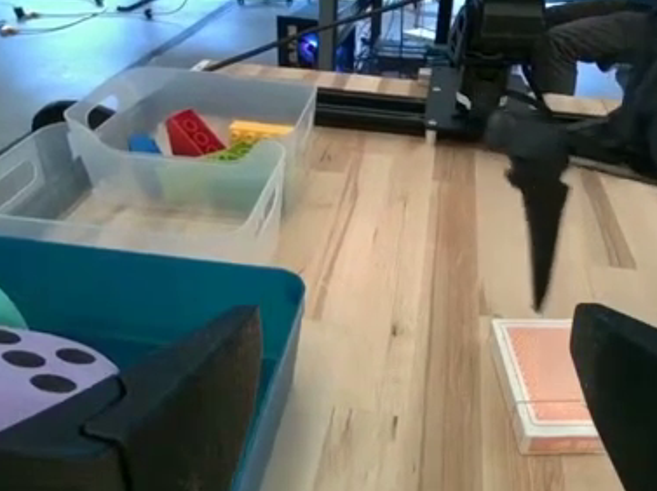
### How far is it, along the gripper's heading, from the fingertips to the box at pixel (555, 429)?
around 156mm

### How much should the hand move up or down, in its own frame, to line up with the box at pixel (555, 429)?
150mm down

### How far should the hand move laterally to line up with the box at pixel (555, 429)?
88mm to the right

